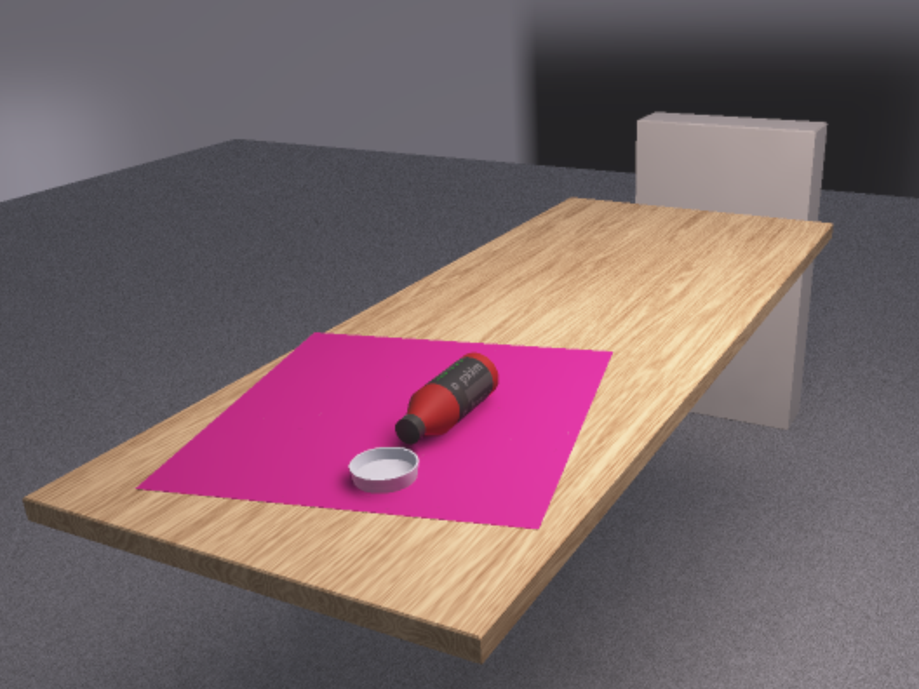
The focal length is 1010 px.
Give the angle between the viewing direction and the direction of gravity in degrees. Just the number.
68

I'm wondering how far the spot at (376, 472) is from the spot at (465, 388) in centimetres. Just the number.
15

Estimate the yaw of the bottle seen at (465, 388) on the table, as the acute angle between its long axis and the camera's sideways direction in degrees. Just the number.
61

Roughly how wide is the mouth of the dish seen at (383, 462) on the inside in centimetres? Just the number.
7

